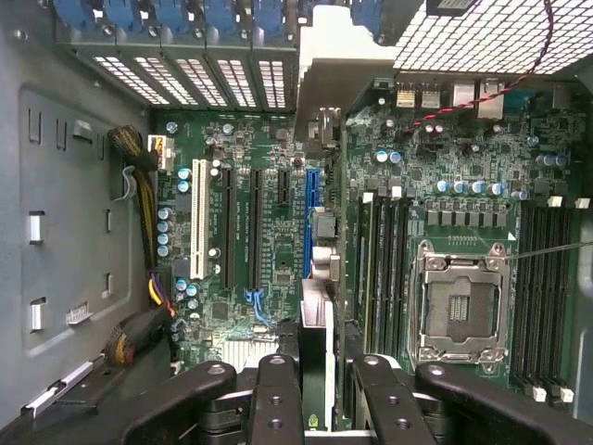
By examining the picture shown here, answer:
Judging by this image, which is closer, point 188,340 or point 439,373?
point 439,373

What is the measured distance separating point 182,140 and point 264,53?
123mm

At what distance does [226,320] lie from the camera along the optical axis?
0.900ft

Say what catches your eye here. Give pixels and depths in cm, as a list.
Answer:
- processor socket (460,297): 27.3 cm
- gpu (318,324): 12.4 cm

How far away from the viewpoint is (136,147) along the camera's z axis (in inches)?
7.98

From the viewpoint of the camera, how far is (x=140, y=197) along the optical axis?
0.251 meters

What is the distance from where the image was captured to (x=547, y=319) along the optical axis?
27.4cm

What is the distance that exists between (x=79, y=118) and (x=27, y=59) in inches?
1.52

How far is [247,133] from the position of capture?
0.881 ft

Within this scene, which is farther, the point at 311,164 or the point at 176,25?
the point at 311,164

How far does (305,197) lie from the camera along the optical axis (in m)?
0.269

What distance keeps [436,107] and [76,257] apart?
0.795 feet

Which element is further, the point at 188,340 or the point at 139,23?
the point at 188,340

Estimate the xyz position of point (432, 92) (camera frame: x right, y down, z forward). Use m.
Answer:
(0.095, -0.094, 0.253)

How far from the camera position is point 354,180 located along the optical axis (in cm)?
27.0

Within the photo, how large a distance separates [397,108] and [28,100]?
21.8 centimetres

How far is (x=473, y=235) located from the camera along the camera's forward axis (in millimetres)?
273

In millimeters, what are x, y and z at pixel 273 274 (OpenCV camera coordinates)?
(-16, 36, 273)
